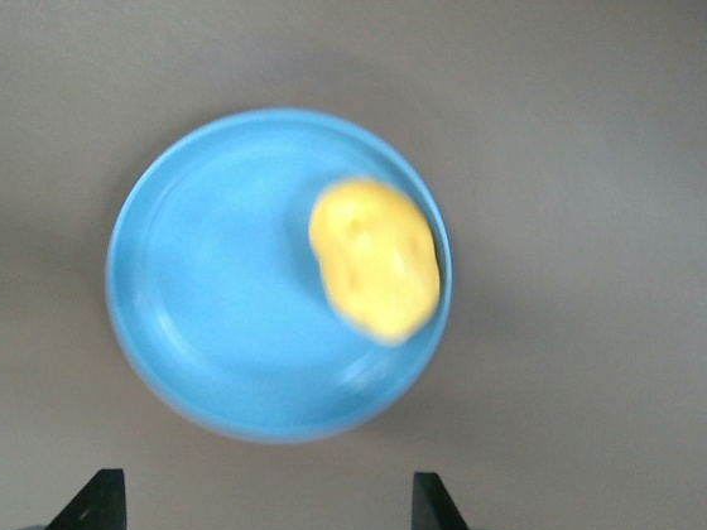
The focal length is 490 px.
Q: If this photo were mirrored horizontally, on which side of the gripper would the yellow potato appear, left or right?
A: Left
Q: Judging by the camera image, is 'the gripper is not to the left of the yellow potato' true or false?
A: False
